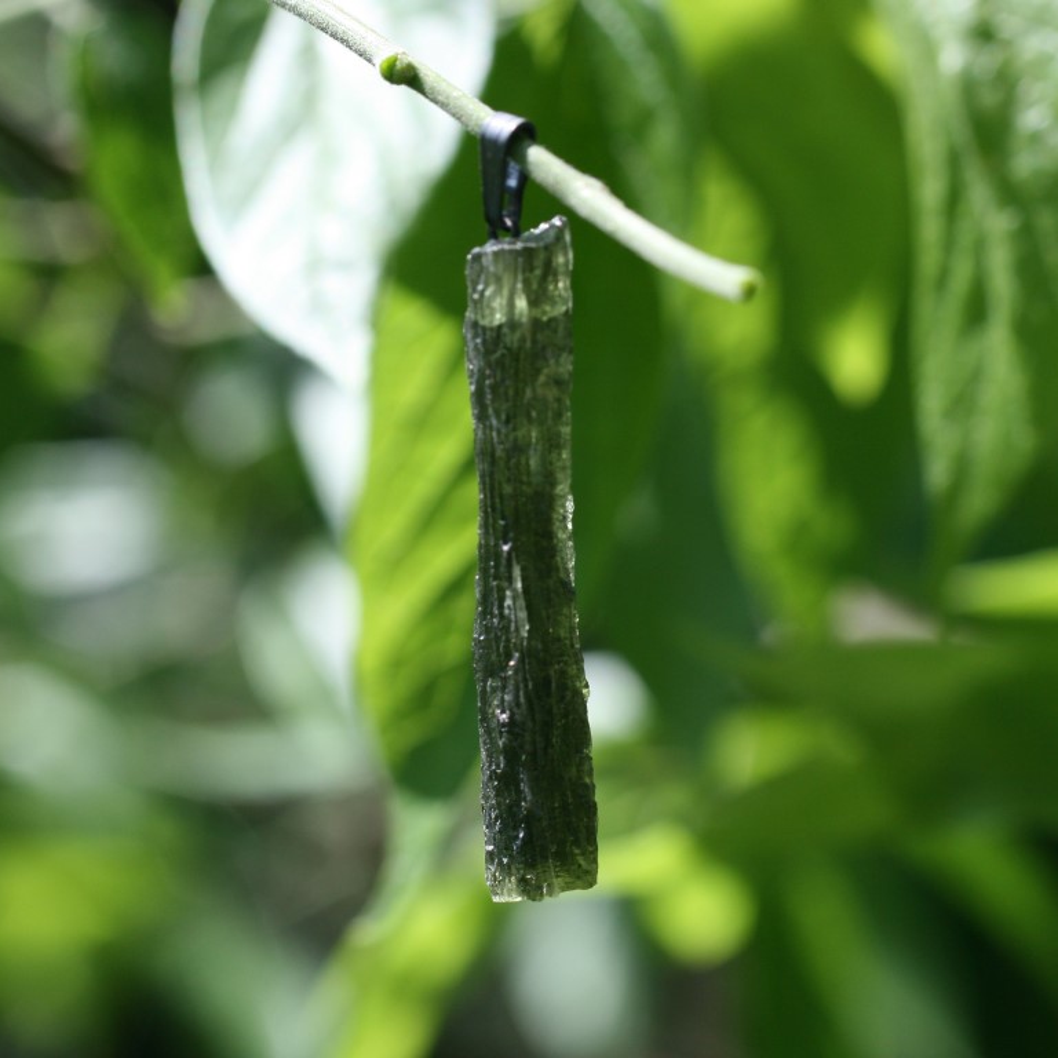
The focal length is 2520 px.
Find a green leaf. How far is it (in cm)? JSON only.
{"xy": [416, 547], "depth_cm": 18.1}
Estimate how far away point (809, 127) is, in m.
0.220
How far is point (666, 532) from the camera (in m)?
0.257
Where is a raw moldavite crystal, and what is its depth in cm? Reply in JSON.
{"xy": [525, 569], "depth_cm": 14.5}
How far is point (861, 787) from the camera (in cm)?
25.0
